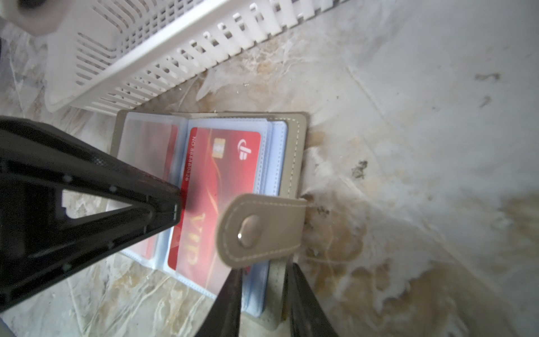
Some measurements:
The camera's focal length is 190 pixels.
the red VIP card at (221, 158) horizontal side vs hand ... left
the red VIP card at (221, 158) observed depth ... 110 millimetres
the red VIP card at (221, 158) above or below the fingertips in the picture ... above
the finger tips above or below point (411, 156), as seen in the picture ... below
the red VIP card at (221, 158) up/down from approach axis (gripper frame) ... 43 millimetres up
